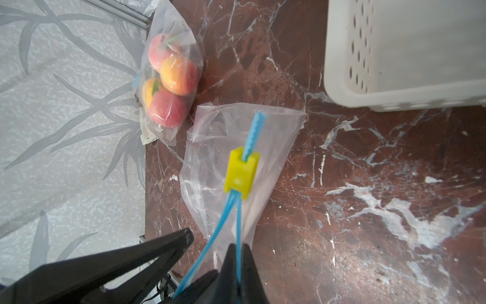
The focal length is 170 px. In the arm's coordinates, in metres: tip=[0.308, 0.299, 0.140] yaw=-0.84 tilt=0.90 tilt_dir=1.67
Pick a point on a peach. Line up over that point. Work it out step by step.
Peach: at (167, 110)
Where the gripper would land: (323, 204)
Error right in the picture: about -0.264 m
Error up in the picture: about 0.131 m
Picture right, in the arm's axes = (cos(yaw), sin(yaw)) = (cos(-0.84), sin(-0.84)) = (0.667, -0.745)
Picture up, in the arm's axes = (-sin(yaw), cos(yaw)) = (0.745, 0.667)
Move = error right * picture right + error up * picture up = -0.264 * (0.667, -0.745) + 0.131 * (0.745, 0.667) = (-0.078, 0.284) m
Target = tip + move = (0.308, 0.299) + (-0.078, 0.284) = (0.230, 0.583) m
Distance to move = sqrt((-0.078)^2 + 0.284^2) = 0.295 m
Lined up before the move (within 0.02 m)? 0.295 >= 0.02, so no
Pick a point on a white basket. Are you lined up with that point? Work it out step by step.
White basket: at (405, 50)
Where the gripper would land: (323, 204)
Error right in the picture: about 0.065 m
Error up in the picture: about 0.131 m
Picture right, in the arm's axes = (cos(yaw), sin(yaw)) = (cos(-0.84), sin(-0.84)) = (0.667, -0.745)
Picture up, in the arm's axes = (-sin(yaw), cos(yaw)) = (0.745, 0.667)
Move = error right * picture right + error up * picture up = 0.065 * (0.667, -0.745) + 0.131 * (0.745, 0.667) = (0.141, 0.039) m
Target = tip + move = (0.308, 0.299) + (0.141, 0.039) = (0.449, 0.338) m
Distance to move = sqrt(0.141^2 + 0.039^2) = 0.146 m
Lined up (within 0.02 m)? 0.146 >= 0.02, so no
